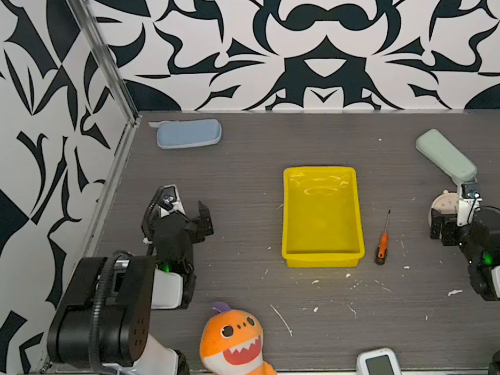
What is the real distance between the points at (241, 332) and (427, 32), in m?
0.86
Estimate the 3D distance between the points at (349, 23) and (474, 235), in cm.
60.8
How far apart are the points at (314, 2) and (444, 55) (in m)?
0.40
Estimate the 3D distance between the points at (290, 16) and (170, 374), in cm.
82.8
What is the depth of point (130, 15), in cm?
102.7
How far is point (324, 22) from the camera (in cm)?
105.3
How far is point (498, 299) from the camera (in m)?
0.69
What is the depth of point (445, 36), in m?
1.09
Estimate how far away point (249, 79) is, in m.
1.19
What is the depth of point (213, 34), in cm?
108.0
